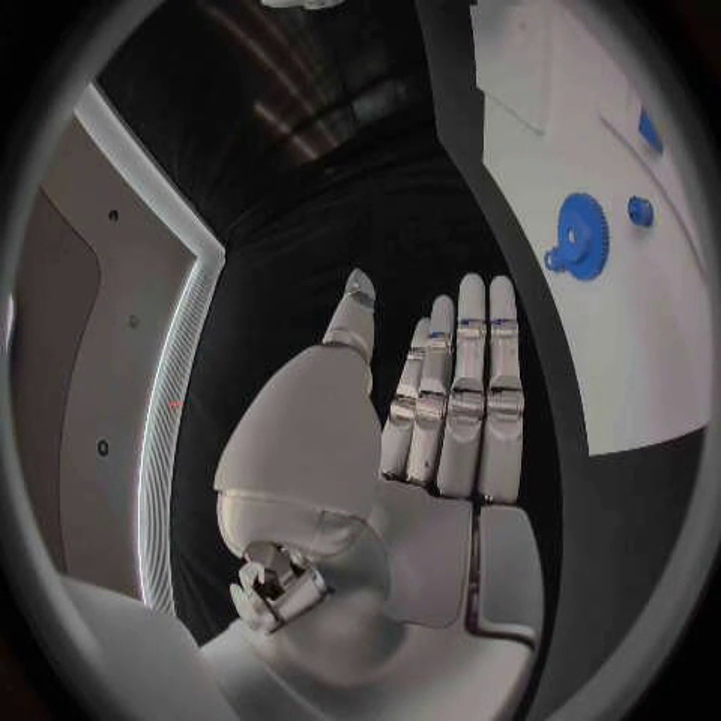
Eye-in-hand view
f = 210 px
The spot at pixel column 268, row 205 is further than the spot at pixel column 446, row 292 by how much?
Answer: About 496 mm
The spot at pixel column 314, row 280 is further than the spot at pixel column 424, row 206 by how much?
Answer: About 137 mm
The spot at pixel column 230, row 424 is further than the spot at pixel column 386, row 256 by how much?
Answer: About 132 mm
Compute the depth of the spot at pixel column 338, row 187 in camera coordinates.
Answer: About 1070 mm
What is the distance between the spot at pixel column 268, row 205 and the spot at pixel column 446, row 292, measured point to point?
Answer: About 1268 mm
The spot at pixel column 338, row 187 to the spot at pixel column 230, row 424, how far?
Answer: About 1263 mm
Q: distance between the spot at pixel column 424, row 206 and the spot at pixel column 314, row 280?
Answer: About 583 mm
